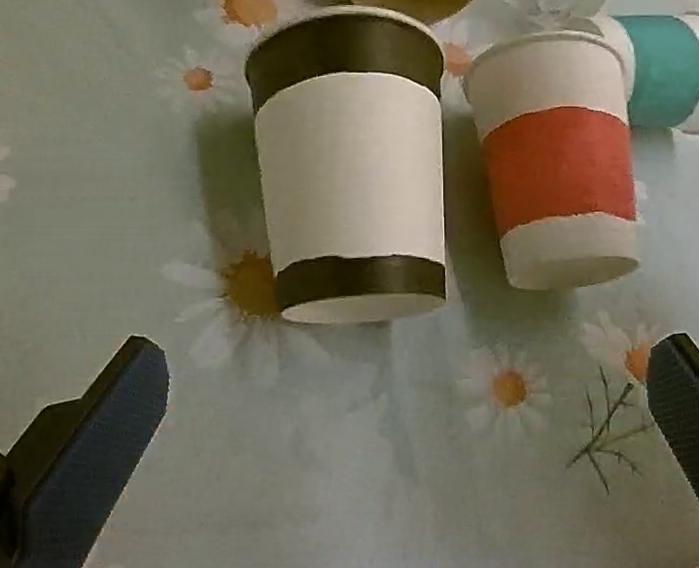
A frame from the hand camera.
The teal-banded cup at [671, 68] and the red-banded cup at [558, 158] differ in depth, and the closer of them is the red-banded cup.
The point at [48, 387] appears at a camera distance of 18 centimeters.
The range from the camera to the black-banded white cup at [347, 168] is 17 centimeters.
The distance between the lens and the point at [321, 492] is 19 centimeters.
Measured from the camera, the farther of the point at [557, 22] and the point at [317, 286] is the point at [557, 22].
